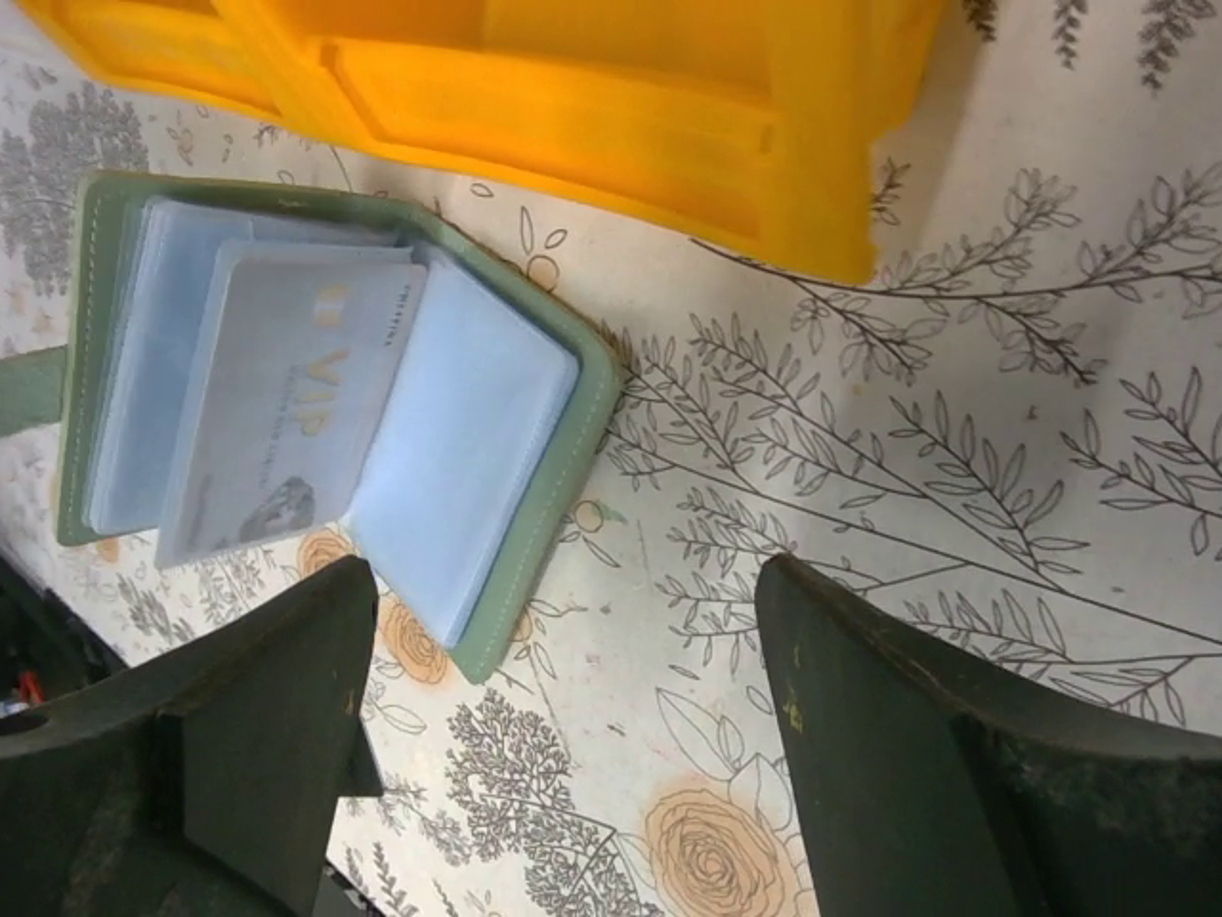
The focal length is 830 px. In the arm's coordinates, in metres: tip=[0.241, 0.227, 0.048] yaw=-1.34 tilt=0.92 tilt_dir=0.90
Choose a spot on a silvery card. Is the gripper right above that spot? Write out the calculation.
Silvery card: at (306, 325)
Spot straight below the gripper: (691, 519)
Offset right in the image ≈ -0.078 m
Offset up in the image ≈ 0.042 m
Image right, in the arm's axes = (cos(yaw), sin(yaw)) = (cos(-1.34), sin(-1.34)) = (0.229, -0.973)
Image up, in the arm's axes = (-sin(yaw), cos(yaw)) = (0.973, 0.229)
Move = offset right · image right + offset up · image up = -0.078 · (0.229, -0.973) + 0.042 · (0.973, 0.229) = (0.023, 0.086) m
Target = tip + move = (0.241, 0.227) + (0.023, 0.086) = (0.264, 0.313) m
Length of the move = √(0.023² + 0.086²) = 0.089 m
Lined up (within 0.02 m)? 0.089 ≥ 0.02, so no
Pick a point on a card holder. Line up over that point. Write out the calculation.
Card holder: at (552, 472)
Spot straight below the gripper: (691, 519)
Offset right in the image ≈ -0.036 m
Offset up in the image ≈ 0.007 m
Image right, in the arm's axes = (cos(yaw), sin(yaw)) = (cos(-1.34), sin(-1.34)) = (0.229, -0.973)
Image up, in the arm's axes = (-sin(yaw), cos(yaw)) = (0.973, 0.229)
Move = offset right · image right + offset up · image up = -0.036 · (0.229, -0.973) + 0.007 · (0.973, 0.229) = (-0.001, 0.037) m
Target = tip + move = (0.241, 0.227) + (-0.001, 0.037) = (0.240, 0.264) m
Length of the move = √((-0.001)² + 0.037²) = 0.037 m
Lined up to begin with (within 0.02 m)? 0.037 ≥ 0.02, so no
